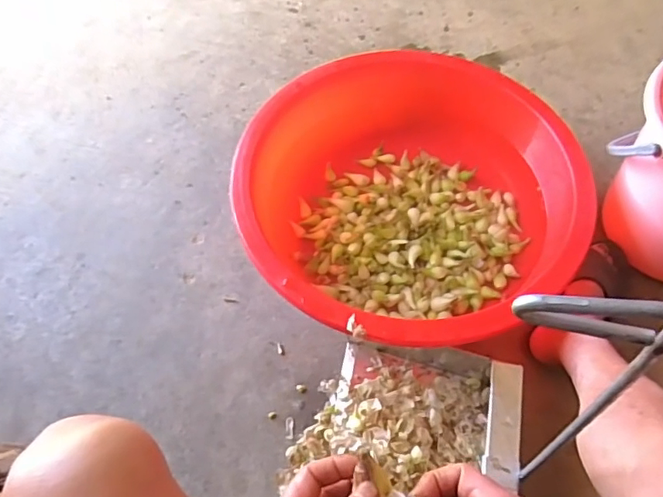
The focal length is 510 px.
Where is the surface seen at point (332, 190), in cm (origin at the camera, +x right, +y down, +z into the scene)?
(0.3, -10.6, 93.7)

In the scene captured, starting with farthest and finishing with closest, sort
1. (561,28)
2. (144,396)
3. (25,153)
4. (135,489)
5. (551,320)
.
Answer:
(561,28) → (25,153) → (144,396) → (135,489) → (551,320)

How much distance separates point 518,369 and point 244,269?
471 mm

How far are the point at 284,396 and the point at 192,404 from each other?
5.55 inches

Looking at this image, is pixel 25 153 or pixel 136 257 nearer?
pixel 136 257

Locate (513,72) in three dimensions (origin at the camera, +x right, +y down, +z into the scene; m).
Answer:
(0.407, -0.395, 1.140)

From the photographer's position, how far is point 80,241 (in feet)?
3.04

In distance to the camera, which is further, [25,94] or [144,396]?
[25,94]

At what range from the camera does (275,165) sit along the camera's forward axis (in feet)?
2.92

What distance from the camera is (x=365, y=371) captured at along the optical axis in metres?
0.80

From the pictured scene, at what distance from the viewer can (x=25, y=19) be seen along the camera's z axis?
1.22 meters

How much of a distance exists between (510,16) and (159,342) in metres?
1.08

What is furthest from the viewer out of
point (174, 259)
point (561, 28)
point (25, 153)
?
point (561, 28)

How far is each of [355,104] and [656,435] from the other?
2.272ft

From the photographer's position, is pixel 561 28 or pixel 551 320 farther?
pixel 561 28

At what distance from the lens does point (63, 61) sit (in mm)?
1137

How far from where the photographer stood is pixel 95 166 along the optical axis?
3.292 ft

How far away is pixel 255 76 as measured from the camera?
1.13 metres

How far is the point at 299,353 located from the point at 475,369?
276 mm

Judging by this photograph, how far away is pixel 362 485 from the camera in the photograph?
34.9 cm

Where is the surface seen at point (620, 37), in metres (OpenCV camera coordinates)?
(0.705, -0.516, 1.234)

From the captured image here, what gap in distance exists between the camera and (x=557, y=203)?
847mm

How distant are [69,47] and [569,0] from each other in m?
1.21
